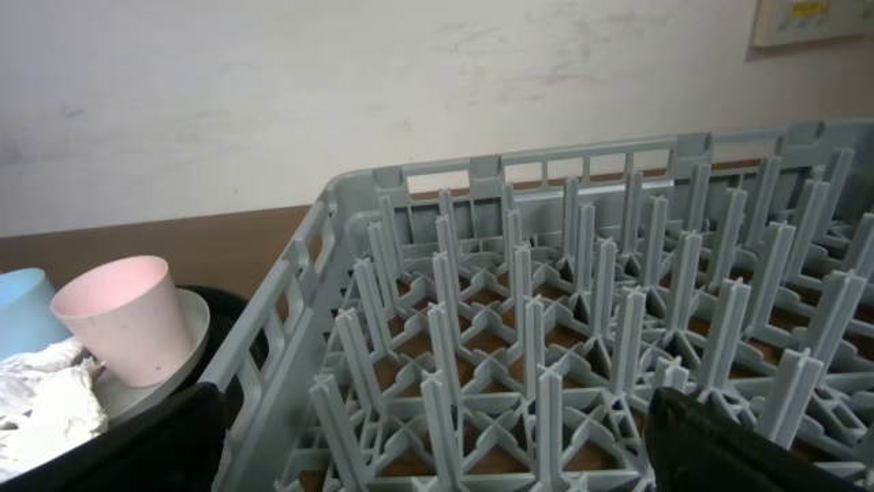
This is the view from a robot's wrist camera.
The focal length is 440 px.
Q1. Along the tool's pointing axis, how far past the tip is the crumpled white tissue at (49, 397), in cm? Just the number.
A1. 13.2

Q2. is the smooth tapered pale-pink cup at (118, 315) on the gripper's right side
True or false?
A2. False

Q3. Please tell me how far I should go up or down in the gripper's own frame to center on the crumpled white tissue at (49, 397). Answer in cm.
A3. down 12.6

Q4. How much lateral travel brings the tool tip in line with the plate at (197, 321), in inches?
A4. left 8.0

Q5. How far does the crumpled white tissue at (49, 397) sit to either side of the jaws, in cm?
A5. left 23.6

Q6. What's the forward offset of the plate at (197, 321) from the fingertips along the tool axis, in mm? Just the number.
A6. 240

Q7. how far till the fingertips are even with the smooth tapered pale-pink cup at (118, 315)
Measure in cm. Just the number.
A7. 18.1

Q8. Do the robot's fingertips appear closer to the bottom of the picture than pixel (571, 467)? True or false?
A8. False

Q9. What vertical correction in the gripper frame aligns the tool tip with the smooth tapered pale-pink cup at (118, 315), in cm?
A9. down 9.8

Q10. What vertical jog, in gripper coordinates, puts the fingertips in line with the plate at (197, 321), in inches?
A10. down 5.7

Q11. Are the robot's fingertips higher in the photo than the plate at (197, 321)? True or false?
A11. False

